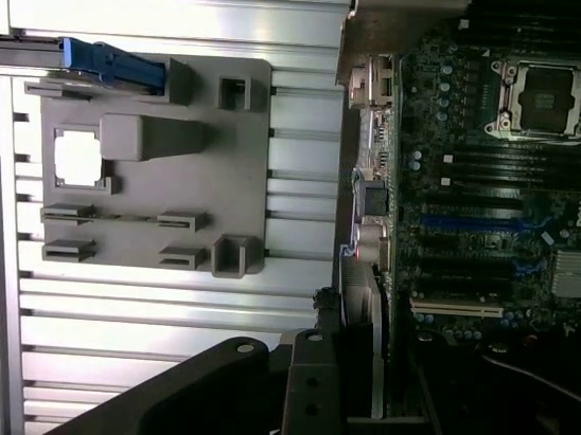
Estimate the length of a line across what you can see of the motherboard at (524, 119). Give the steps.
Physical size: about 30.3 cm
Endpoints: (524, 2), (524, 329)
Size in pixels = 329 - 2 = 327 px
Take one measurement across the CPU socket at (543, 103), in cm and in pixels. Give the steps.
Physical size: about 7.2 cm
Endpoints: (540, 141), (548, 60)
Size in pixels = sqrt((548 - 540)^2 + (141 - 60)^2) = 81 px
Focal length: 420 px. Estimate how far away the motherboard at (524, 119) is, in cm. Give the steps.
Distance from the camera = focal length * physical size / size in pixels = 420 * 30.3 / 327 = 38.9 cm
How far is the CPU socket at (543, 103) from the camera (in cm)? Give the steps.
Distance from the camera = focal length * physical size / size in pixels = 420 * 7.2 / 81 = 37.3 cm
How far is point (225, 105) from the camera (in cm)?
36.4
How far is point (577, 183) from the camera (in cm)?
38.2
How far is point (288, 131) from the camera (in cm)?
40.1
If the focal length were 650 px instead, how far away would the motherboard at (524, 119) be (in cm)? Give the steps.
Distance from the camera = focal length * physical size / size in pixels = 650 * 30.3 / 327 = 60.2 cm
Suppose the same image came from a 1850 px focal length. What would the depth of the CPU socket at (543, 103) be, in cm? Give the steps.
Distance from the camera = focal length * physical size / size in pixels = 1850 * 7.2 / 81 = 164.4 cm
